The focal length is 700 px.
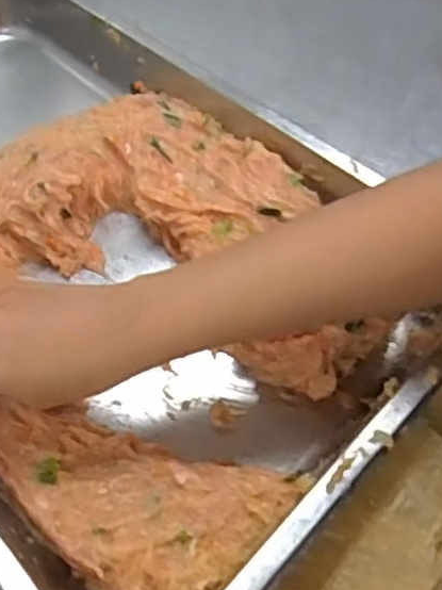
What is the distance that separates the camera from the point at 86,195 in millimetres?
499

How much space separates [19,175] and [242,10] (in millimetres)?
310

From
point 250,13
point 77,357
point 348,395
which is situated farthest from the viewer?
point 250,13

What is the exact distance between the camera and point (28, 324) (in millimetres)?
362

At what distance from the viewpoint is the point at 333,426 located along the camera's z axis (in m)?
0.453

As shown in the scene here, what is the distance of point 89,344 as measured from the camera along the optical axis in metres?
0.363

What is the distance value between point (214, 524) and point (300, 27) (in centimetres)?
45.8

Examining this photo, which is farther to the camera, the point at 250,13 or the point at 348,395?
the point at 250,13

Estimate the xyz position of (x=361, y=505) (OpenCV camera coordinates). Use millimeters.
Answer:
(71, 107, 407)

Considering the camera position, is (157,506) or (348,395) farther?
(348,395)

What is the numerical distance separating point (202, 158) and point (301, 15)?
0.235 meters

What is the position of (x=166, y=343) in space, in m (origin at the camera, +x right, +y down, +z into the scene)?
(-0.029, 0.024, 0.366)

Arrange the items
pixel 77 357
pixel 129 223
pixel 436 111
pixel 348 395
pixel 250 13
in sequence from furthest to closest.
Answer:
pixel 250 13
pixel 436 111
pixel 129 223
pixel 348 395
pixel 77 357

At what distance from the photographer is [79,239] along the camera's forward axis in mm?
505

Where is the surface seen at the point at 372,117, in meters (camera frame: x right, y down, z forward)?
(0.124, -0.147, 0.581)

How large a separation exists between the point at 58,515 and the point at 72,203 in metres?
0.212

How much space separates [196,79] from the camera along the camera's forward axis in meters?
0.529

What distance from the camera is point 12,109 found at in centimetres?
61.2

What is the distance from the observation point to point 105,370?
36.5cm

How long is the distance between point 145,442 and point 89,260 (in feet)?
0.458

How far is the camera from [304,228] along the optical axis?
0.365m

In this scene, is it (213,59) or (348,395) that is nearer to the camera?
(348,395)

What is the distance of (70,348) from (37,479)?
85 mm
